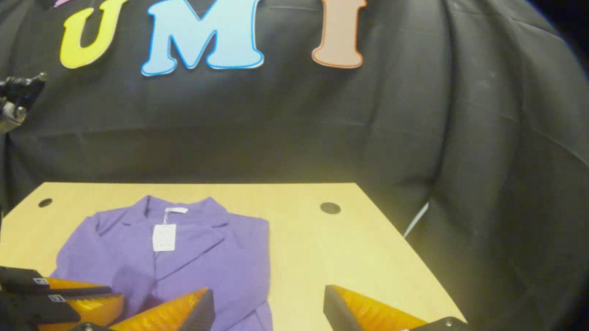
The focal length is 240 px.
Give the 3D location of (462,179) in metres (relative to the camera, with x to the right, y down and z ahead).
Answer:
(0.507, 0.032, 0.569)

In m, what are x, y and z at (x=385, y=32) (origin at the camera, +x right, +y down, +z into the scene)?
(0.292, -0.465, 0.571)

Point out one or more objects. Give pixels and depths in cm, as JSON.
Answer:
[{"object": "wooden table", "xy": [336, 259], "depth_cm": 40.3}]

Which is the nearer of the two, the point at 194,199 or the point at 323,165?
the point at 194,199

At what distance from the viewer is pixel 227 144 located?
0.634 metres

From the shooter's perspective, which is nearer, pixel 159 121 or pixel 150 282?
pixel 150 282

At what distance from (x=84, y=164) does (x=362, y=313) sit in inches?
34.01

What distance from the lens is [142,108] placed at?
1.783ft

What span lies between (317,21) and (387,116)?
0.377m

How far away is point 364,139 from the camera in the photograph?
2.317ft

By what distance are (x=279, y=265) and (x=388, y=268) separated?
20.9 cm

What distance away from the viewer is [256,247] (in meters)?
0.391

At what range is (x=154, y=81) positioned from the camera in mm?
525

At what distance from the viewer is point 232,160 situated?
65.4cm

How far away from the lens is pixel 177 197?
558 mm

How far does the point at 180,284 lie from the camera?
290 mm

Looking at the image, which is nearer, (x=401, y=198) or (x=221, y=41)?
(x=221, y=41)

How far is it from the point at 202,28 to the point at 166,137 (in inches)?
14.53
